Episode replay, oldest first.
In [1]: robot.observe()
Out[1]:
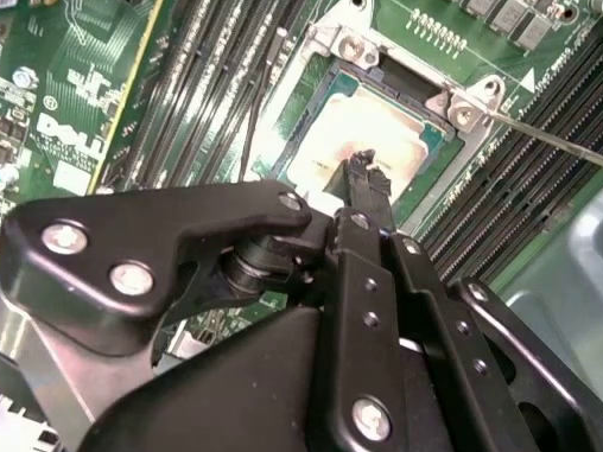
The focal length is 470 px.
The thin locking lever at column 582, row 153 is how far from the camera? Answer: About 0.116 metres
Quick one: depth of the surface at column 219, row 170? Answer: About 0.186 metres
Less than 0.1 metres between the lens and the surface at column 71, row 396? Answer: Yep
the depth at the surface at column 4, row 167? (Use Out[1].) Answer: About 0.194 metres
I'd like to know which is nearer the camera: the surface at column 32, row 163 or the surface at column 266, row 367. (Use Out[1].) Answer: The surface at column 266, row 367
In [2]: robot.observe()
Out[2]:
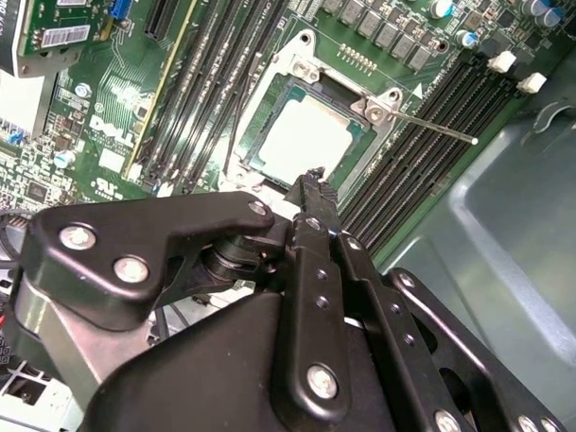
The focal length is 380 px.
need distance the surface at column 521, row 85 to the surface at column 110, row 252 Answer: About 0.201 metres
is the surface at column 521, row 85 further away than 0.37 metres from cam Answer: Nope
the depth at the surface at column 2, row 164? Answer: About 0.226 metres
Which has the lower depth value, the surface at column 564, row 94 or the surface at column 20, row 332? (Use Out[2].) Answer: The surface at column 20, row 332
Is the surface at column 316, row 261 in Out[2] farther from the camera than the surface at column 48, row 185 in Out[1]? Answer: Nope
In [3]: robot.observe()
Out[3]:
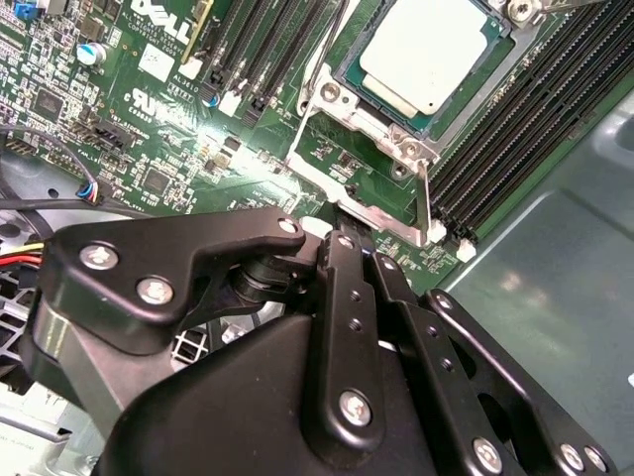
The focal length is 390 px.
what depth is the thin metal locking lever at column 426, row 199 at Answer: About 0.192 metres
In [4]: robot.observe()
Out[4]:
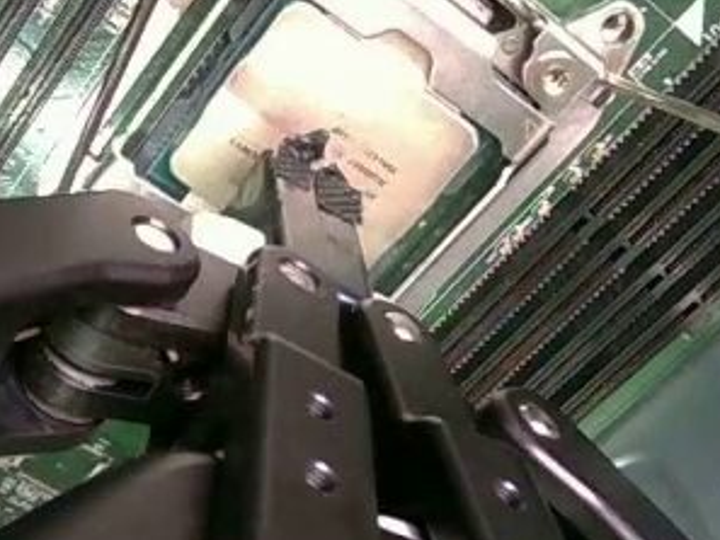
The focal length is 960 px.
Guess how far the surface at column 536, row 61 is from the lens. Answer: About 0.165 metres
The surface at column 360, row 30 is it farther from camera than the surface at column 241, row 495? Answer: Yep
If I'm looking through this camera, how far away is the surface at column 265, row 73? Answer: About 0.159 metres
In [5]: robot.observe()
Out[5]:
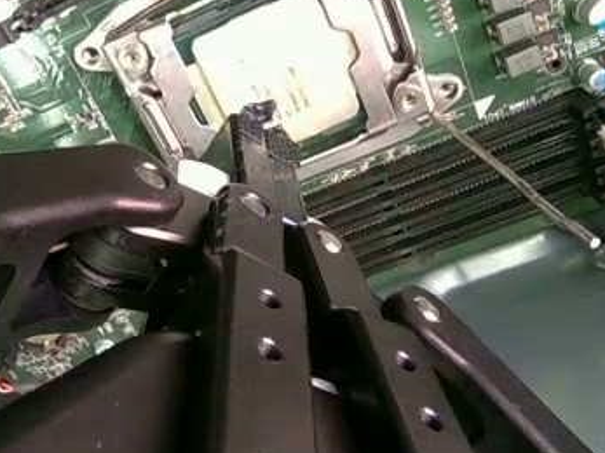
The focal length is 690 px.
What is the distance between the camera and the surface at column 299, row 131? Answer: About 0.211 metres
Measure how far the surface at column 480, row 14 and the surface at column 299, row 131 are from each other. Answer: About 0.062 metres
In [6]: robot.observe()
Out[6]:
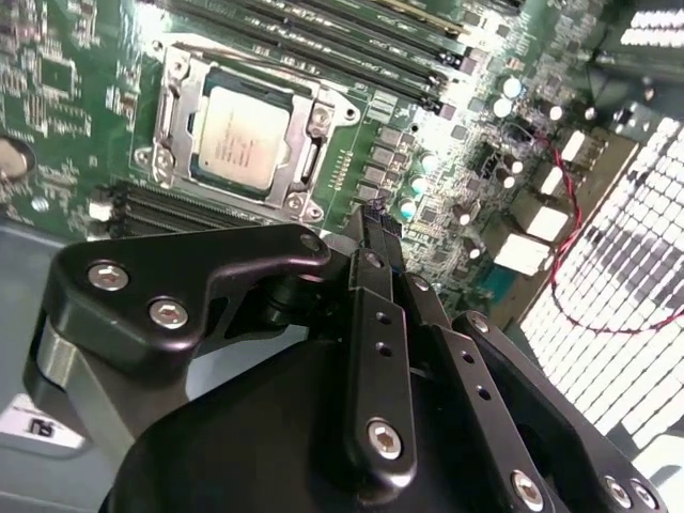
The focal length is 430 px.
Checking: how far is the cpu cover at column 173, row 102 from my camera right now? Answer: About 0.200 metres
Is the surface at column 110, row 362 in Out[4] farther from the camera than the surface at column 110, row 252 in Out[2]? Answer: Yep
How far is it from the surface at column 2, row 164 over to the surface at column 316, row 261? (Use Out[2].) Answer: About 0.225 metres
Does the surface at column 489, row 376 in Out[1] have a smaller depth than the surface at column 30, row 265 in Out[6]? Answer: Yep
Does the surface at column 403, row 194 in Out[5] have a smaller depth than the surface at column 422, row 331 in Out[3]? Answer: Nope
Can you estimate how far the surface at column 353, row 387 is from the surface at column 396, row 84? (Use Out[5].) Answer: About 0.131 metres
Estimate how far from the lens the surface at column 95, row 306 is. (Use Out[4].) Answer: About 0.106 metres
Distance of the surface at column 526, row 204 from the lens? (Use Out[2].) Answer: About 0.179 metres
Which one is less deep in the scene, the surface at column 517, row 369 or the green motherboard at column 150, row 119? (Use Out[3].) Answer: The surface at column 517, row 369
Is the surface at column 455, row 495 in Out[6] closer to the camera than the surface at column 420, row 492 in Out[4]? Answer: Yep
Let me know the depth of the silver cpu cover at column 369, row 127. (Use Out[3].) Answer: About 0.182 metres
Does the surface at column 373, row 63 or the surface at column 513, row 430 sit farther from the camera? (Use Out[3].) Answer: The surface at column 373, row 63
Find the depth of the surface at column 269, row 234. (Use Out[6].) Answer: About 0.107 metres
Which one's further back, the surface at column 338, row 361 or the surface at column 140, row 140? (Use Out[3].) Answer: The surface at column 140, row 140
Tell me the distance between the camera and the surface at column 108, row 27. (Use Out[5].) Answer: About 0.194 metres
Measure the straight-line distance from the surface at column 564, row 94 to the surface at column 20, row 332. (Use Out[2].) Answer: About 0.234 metres
